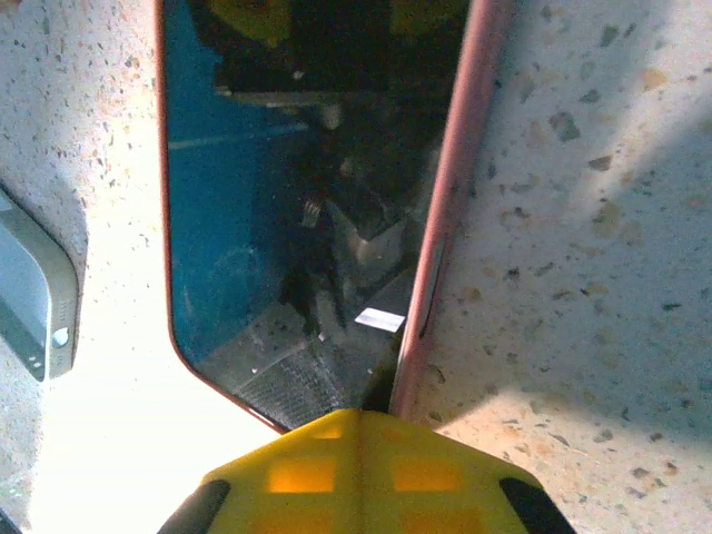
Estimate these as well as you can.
Question: Can you measure the point at (229, 200) to the point at (102, 376)?
a) 13 centimetres b) 57 centimetres c) 27 centimetres
Answer: a

Question: Estimate the camera's range to the point at (105, 365).
a) 18 centimetres b) 8 centimetres
Answer: a

Question: How far does the point at (278, 492) lie from the point of view of this shot?
a) 3 centimetres b) 6 centimetres
Answer: b

Question: Please tell me the depth of the point at (102, 376) as seen from the camera.
a) 28 centimetres b) 18 centimetres
Answer: b

Question: depth from camera for the point at (409, 404)
a) 18 centimetres b) 5 centimetres c) 3 centimetres d) 9 centimetres
Answer: d

